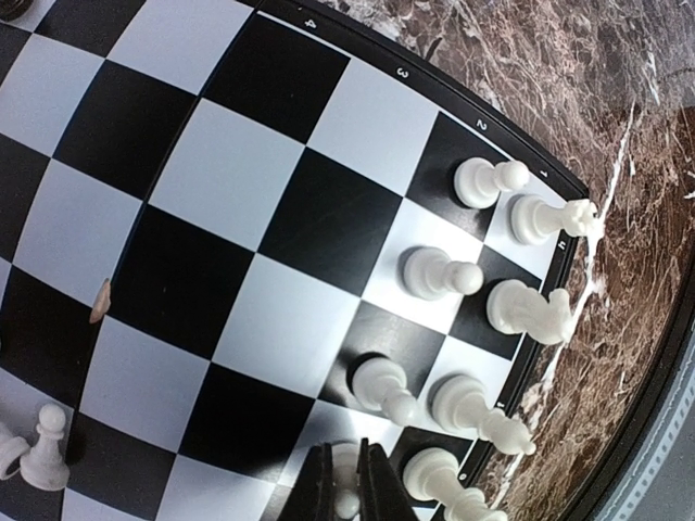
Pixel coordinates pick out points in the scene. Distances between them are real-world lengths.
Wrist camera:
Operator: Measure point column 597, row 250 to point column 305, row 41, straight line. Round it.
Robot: about 16 centimeters
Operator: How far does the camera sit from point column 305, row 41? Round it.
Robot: about 10 centimeters
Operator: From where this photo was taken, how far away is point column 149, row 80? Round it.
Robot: about 8 centimeters
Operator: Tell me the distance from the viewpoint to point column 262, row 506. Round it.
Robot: about 10 centimeters
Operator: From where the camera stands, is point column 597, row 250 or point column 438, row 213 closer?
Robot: point column 438, row 213
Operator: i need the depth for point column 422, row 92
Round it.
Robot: about 11 centimeters
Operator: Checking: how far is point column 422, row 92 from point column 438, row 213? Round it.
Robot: about 4 centimeters
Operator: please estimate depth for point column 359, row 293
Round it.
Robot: about 10 centimeters
